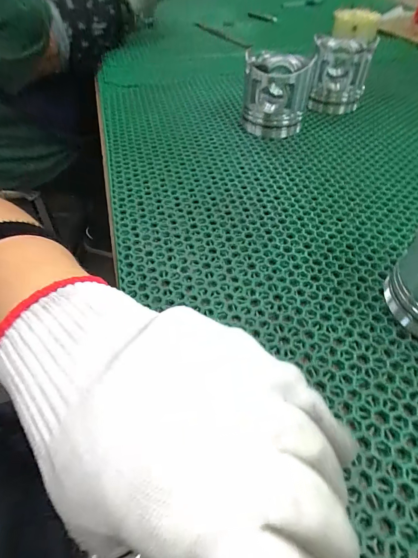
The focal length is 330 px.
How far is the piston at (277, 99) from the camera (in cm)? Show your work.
Endpoints: (277, 52), (277, 139)
Actual size ≈ 12.4 cm
Size in pixels = 139 − 52 = 87 px
Distance = focal length × actual size / size in pixels = 330 × 12.4 / 87 = 47.0 cm
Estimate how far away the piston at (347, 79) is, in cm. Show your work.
Endpoints: (342, 38), (342, 114)
Actual size ≈ 12.0 cm
Size in pixels = 114 − 38 = 76 px
Distance = focal length × actual size / size in pixels = 330 × 12.0 / 76 = 52.1 cm
